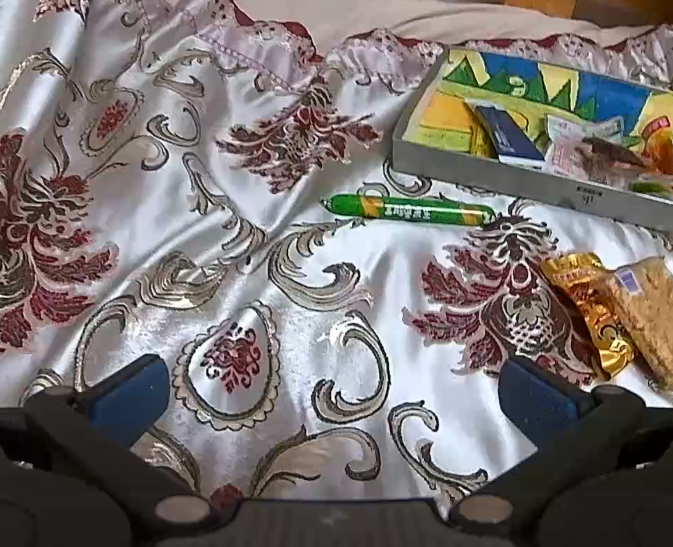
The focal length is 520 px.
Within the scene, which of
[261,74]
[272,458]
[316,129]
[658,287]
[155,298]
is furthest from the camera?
[261,74]

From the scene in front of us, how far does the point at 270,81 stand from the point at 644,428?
21.37 inches

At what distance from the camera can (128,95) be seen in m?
0.42

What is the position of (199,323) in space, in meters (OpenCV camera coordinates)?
(-0.078, 0.029, 0.286)

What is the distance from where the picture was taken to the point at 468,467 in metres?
0.25

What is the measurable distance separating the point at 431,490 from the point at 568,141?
39.1 centimetres

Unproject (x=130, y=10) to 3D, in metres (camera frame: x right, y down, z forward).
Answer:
(-0.244, -0.305, 0.515)

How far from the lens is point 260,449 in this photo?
0.24 metres

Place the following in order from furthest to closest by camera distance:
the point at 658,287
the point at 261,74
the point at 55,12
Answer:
the point at 261,74 > the point at 55,12 > the point at 658,287

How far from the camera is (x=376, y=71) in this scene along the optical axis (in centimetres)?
57.7

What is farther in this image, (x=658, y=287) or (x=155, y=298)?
(x=658, y=287)

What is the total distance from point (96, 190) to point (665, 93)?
24.99 inches

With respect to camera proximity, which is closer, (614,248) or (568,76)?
(614,248)

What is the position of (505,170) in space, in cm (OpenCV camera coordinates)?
(14.9, -8.8, 43.0)

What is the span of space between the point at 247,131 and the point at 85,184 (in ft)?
0.61

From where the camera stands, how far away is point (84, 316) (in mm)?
260

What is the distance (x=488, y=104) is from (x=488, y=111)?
4.8cm

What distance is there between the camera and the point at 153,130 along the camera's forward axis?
38.2 cm

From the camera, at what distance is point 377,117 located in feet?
1.64

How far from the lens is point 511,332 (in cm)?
33.0

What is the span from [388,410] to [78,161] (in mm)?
310

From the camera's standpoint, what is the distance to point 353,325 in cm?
31.2
